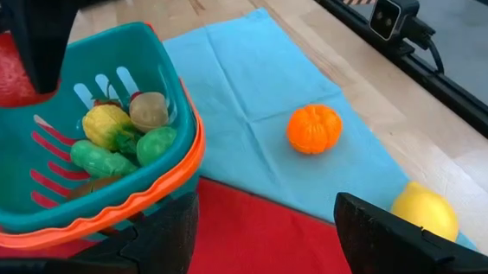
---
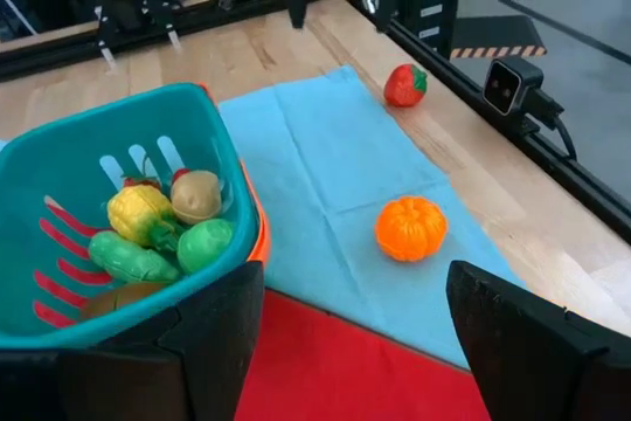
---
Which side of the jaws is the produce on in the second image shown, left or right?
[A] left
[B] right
A

